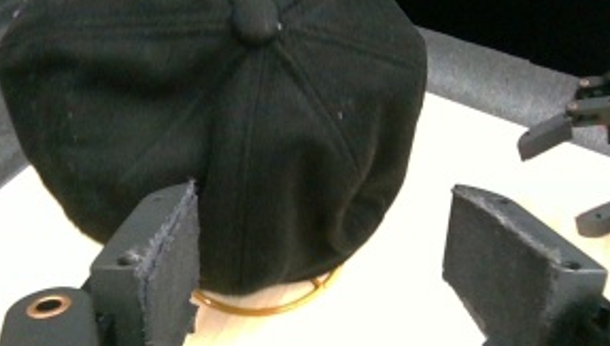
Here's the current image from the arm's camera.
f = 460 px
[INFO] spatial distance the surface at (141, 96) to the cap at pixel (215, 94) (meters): 0.030
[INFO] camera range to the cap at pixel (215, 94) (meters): 0.183
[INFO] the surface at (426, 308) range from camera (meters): 0.362
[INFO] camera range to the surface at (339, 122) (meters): 0.195
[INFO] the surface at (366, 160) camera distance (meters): 0.214
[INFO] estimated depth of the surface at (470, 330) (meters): 0.353
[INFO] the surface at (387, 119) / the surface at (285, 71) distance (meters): 0.059
